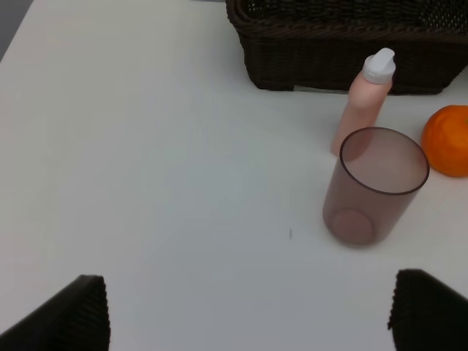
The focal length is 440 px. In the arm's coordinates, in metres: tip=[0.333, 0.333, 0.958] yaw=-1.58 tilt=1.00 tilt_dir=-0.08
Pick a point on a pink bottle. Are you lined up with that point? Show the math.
Pink bottle: pixel (365, 98)
Where the gripper would land if it went straight down: below the picture
Offset right in the picture ≈ 0.136 m
Offset up in the picture ≈ 0.244 m
Picture right, in the arm's axes = (cos(yaw), sin(yaw)) = (cos(-1.58), sin(-1.58)) = (-0.009, -1.000)
Picture up, in the arm's axes = (-sin(yaw), cos(yaw)) = (1.000, -0.009)
Move = offset right × picture right + offset up × picture up = 0.136 × (-0.009, -1.000) + 0.244 × (1.000, -0.009) = (0.243, -0.138) m
Goal = tip + move = (0.333, 0.333) + (0.243, -0.138) = (0.576, 0.195) m
Distance to move = √(0.243² + (-0.138)²) = 0.279 m
Lined up (within 0.02 m)? 0.279 ≥ 0.02, so no
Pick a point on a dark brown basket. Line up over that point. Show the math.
Dark brown basket: pixel (329, 69)
Where the gripper would land if it went straight down: below the picture
Offset right in the picture ≈ 0.125 m
Offset up in the picture ≈ 0.331 m
Picture right, in the arm's axes = (cos(yaw), sin(yaw)) = (cos(-1.58), sin(-1.58)) = (-0.009, -1.000)
Picture up, in the arm's axes = (-sin(yaw), cos(yaw)) = (1.000, -0.009)
Move = offset right × picture right + offset up × picture up = 0.125 × (-0.009, -1.000) + 0.331 × (1.000, -0.009) = (0.330, -0.128) m
Goal = tip + move = (0.333, 0.333) + (0.330, -0.128) = (0.663, 0.205) m
Distance to move = √(0.330² + (-0.128)²) = 0.354 m
Lined up to begin with (within 0.02 m)? 0.354 ≥ 0.02, so no
